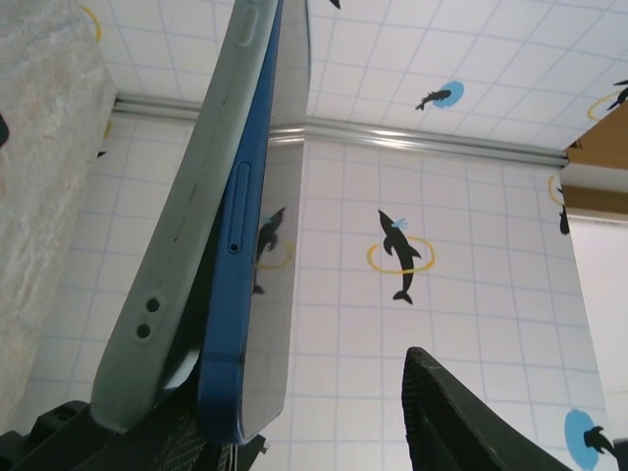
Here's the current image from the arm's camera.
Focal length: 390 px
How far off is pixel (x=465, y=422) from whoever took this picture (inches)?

2.4 inches

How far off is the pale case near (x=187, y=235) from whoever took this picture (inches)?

2.9 inches

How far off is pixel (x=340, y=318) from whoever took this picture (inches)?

26.7 inches

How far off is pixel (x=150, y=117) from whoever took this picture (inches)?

29.6 inches

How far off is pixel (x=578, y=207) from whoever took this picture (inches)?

47.4 inches

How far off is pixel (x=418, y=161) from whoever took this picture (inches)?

32.3 inches

